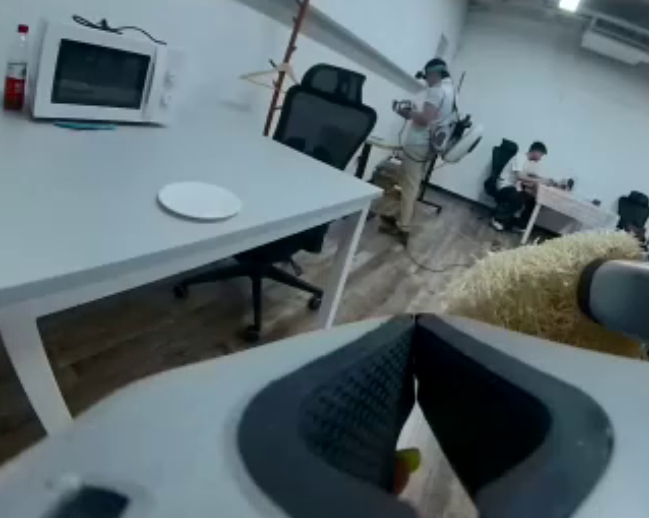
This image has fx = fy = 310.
Could you tell me how far apart the spot at (322,74) and the spot at (460,254) really are? Report lengths in m. Number only.
1.96

From the camera, how far is the spot at (131,74)? Report lengths in m. Number only.
0.74

Looking at this photo, what's the depth of the spot at (322,74)? Report lengths in m. Number only.
1.31

How far from the camera would you say the spot at (548,183) is? Report lengths in m. Number only.
3.04

Depth of the spot at (456,181) minus depth of the spot at (460,254)? Report lengths in m. Number only.
1.63

Estimate how far from the lens the spot at (580,167) is. Report lengths in m. Number only.
3.10

